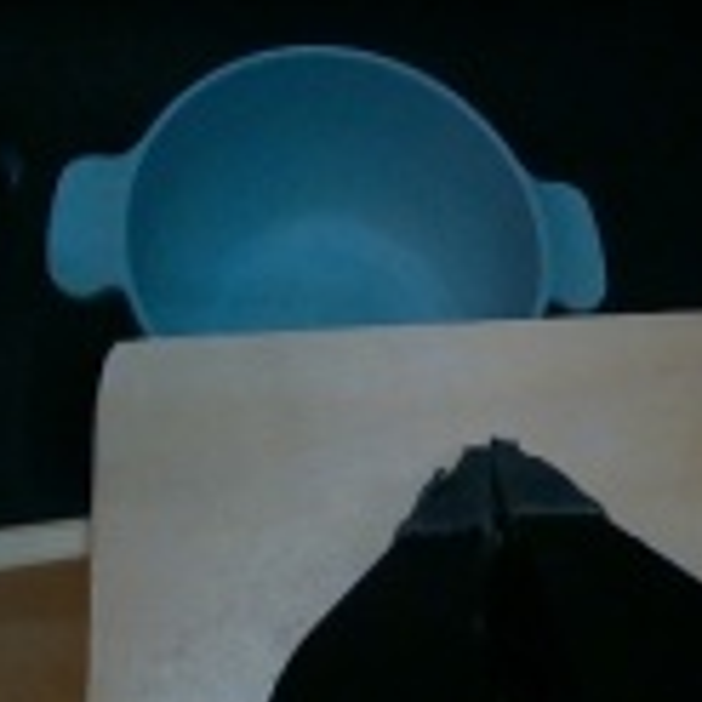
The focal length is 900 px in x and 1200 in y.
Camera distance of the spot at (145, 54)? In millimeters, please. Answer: 382
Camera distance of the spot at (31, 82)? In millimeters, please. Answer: 366
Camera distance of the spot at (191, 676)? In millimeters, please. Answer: 130
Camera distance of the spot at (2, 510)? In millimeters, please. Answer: 273
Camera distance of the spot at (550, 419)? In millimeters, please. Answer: 160
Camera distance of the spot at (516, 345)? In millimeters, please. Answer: 167
